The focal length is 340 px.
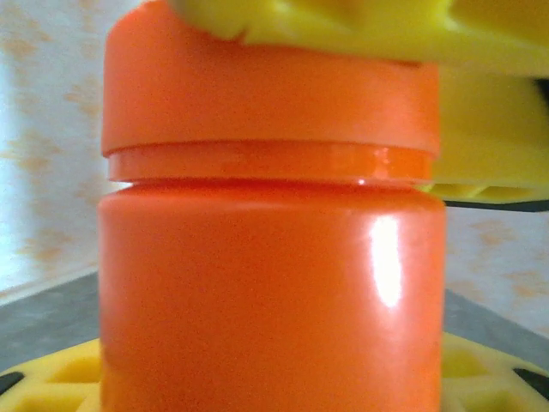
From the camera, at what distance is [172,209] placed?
0.156ft

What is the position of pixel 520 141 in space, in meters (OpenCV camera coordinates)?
(0.055, -0.014, 0.073)

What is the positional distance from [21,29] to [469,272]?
710 mm

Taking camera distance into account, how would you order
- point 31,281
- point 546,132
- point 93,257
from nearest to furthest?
1. point 546,132
2. point 31,281
3. point 93,257

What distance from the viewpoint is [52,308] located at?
15.27 inches

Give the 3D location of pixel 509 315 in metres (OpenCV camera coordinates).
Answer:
(0.398, 0.180, 0.555)

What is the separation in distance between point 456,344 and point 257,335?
4.8 centimetres

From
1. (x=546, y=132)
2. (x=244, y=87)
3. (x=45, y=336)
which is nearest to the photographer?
(x=244, y=87)

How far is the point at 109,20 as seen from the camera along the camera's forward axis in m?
0.400

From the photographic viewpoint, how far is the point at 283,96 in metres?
0.046

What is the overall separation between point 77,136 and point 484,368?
469mm

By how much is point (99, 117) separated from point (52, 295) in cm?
23.0

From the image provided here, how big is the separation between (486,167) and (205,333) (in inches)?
2.67

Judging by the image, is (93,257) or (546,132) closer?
(546,132)

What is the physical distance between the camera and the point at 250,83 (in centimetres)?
4.6

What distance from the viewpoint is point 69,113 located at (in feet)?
1.321

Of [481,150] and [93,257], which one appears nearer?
[481,150]

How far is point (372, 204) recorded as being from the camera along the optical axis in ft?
0.154

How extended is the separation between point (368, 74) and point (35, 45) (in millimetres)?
433

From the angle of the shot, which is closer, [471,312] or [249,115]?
[249,115]

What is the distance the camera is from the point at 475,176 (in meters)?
0.074

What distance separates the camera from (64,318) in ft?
1.242

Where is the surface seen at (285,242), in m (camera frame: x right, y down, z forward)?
(0.002, 0.005, 0.045)
